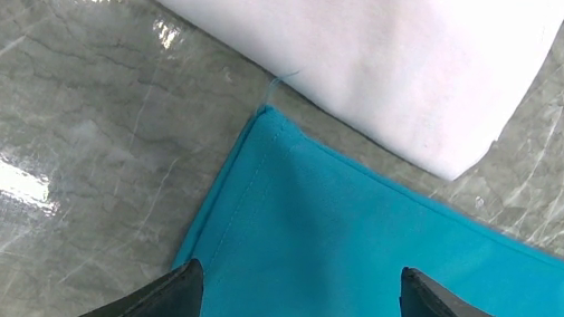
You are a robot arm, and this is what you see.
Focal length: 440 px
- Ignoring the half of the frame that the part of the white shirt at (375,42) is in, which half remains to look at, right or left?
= left
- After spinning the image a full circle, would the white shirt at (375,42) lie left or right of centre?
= right
